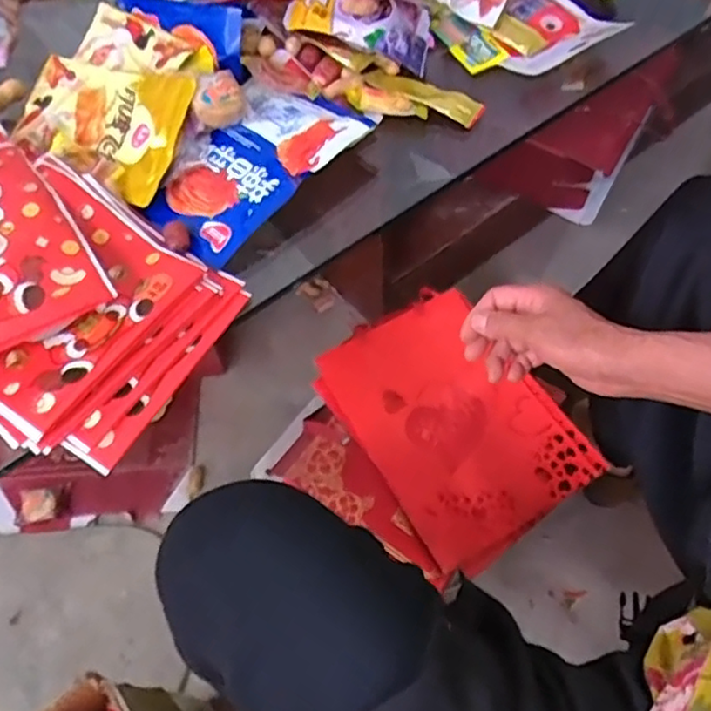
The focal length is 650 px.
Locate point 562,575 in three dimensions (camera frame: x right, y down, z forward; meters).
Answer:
(0.259, 0.274, 0.817)

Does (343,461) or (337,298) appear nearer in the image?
(343,461)

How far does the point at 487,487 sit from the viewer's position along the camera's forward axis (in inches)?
25.77

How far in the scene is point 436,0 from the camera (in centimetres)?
58.5

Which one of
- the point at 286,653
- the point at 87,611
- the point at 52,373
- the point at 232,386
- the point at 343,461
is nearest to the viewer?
the point at 286,653

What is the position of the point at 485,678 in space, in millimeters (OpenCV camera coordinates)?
(71, 175, 360)

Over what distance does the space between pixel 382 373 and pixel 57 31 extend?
48.1 centimetres

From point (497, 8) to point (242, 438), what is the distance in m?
0.612

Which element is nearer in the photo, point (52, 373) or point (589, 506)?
point (52, 373)

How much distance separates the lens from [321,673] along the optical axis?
337mm

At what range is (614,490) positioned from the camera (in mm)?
848

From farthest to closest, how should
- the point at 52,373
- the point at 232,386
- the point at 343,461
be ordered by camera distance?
the point at 232,386
the point at 343,461
the point at 52,373

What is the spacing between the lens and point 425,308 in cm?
74.8

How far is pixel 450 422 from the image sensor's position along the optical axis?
2.242ft

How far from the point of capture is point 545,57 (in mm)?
552

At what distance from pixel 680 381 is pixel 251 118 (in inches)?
14.64

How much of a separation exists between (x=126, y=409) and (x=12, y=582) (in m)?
0.552

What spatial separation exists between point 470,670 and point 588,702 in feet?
0.292

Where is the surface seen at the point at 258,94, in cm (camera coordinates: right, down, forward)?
(-8.1, -21.8, 53.9)

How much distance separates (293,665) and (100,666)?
58.4cm

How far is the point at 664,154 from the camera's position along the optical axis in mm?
1013

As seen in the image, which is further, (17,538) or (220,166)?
(17,538)

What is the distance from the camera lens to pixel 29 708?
78.5cm
